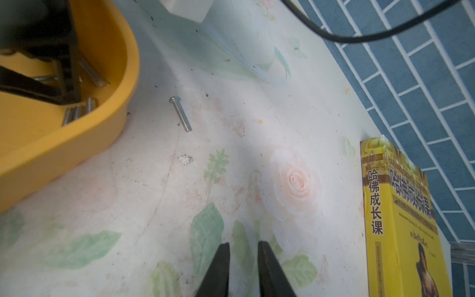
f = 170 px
(1) What move in the gripper's own frame would carry the fingertips to the single screw, in millimetres? A rough figure will do. Return JSON. Count right and down and forward as positive.
Solution: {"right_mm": -61, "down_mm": -46, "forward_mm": 103}
